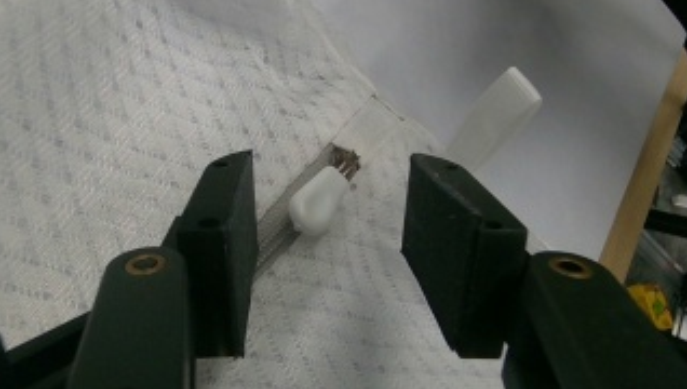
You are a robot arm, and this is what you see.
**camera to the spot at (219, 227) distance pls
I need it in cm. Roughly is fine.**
about 7 centimeters

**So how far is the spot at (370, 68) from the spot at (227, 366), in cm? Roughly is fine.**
about 10 centimeters

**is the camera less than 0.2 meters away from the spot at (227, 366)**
yes

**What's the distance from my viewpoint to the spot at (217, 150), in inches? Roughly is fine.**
about 5 inches

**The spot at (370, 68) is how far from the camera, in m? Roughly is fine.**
about 0.16 meters

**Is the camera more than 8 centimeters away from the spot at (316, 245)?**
yes

